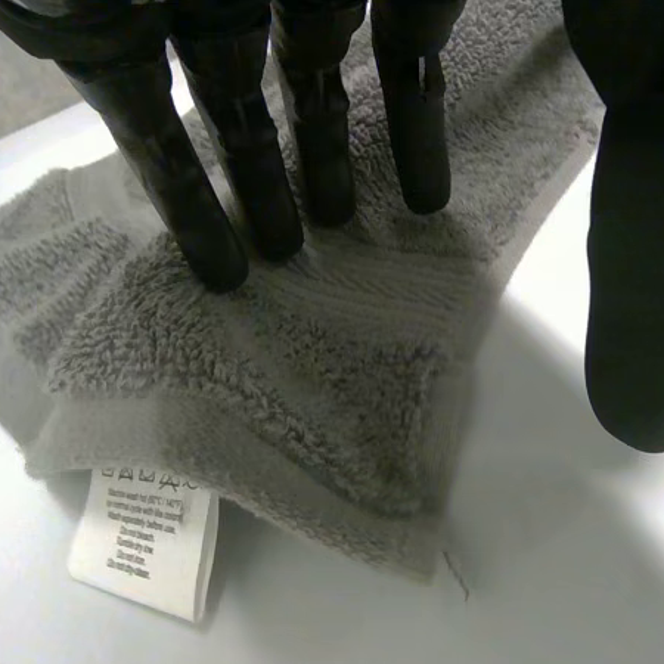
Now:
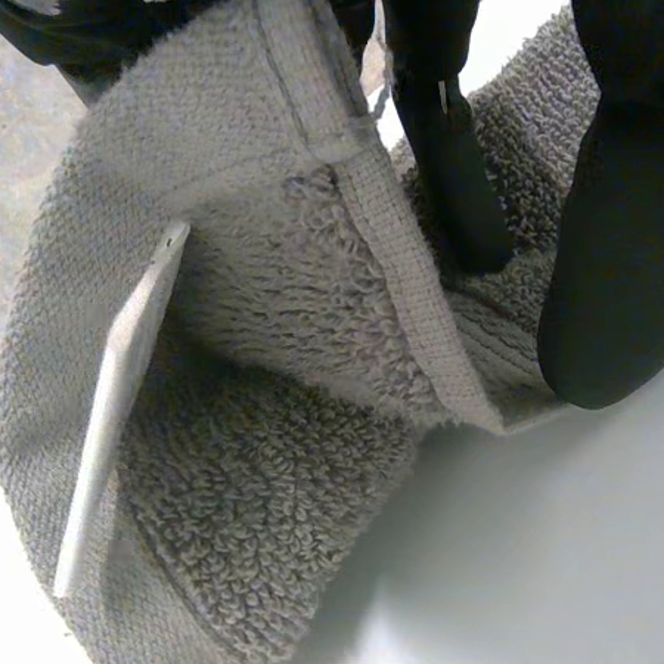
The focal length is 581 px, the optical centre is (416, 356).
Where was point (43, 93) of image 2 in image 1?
out of view
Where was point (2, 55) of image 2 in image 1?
out of view
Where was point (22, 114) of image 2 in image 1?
out of view
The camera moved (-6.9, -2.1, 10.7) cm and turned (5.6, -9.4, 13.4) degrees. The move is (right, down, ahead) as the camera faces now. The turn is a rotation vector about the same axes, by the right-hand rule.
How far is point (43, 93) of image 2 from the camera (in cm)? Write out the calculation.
Same point in image 1: out of view, so can't triangulate
Depth ~ 46.8 cm
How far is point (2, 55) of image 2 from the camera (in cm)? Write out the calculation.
Same point in image 1: out of view, so can't triangulate
Depth ~ 45.0 cm
